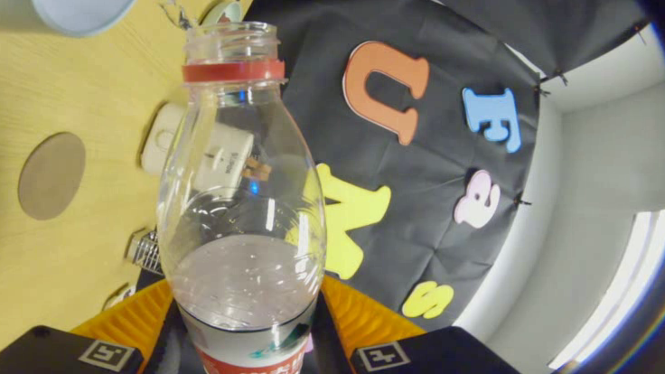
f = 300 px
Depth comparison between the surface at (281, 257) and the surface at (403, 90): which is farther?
surface at (403, 90)
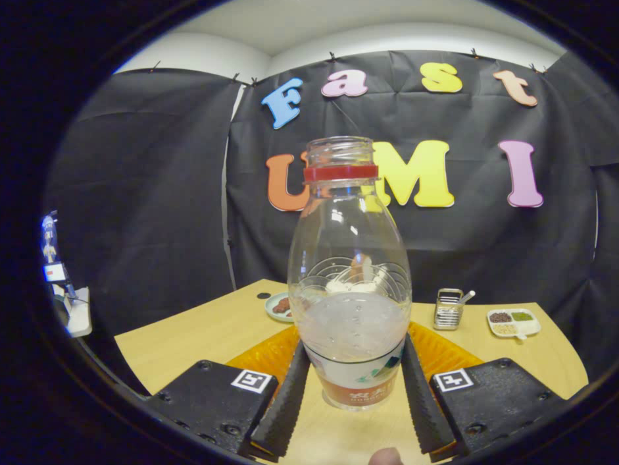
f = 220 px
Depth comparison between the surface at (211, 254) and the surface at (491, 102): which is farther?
surface at (211, 254)
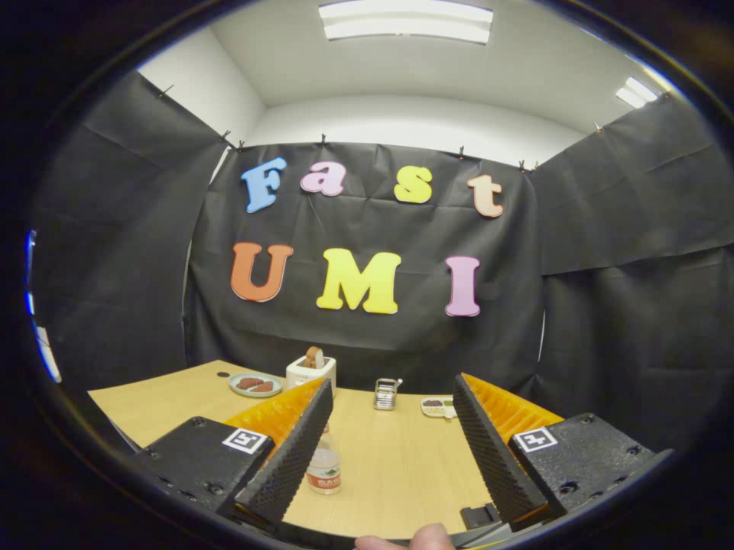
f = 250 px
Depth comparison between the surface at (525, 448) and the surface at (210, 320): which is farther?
surface at (210, 320)
